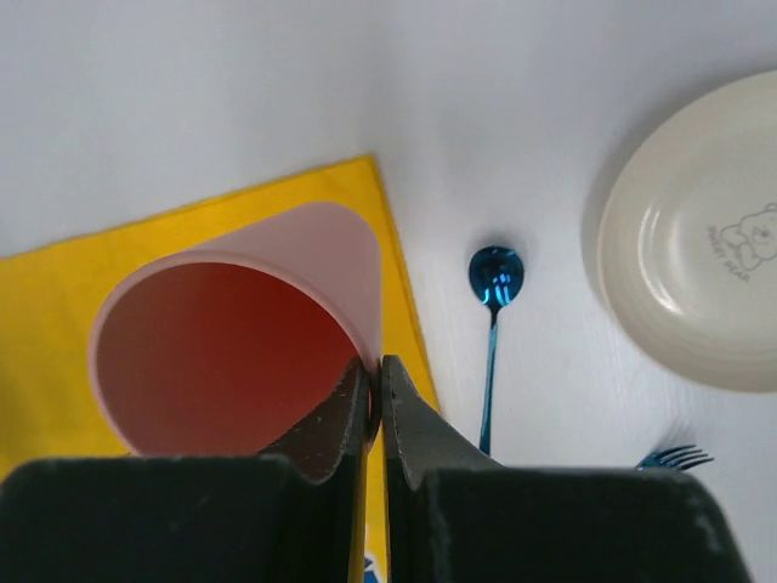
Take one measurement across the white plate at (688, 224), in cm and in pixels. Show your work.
Real size ~ 18.0 cm
Edges: (687, 107), (687, 377)
Size in pixels = 377 - 107 = 270 px
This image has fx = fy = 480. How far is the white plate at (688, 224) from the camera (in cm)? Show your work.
Depth = focal length * real size / size in pixels = 480 * 18.0 / 270 = 32.0 cm
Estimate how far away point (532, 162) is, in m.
0.33
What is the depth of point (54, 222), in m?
0.44
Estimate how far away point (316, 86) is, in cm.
34.9
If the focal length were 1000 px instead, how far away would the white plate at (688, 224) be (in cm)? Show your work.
Depth = focal length * real size / size in pixels = 1000 * 18.0 / 270 = 66.7 cm
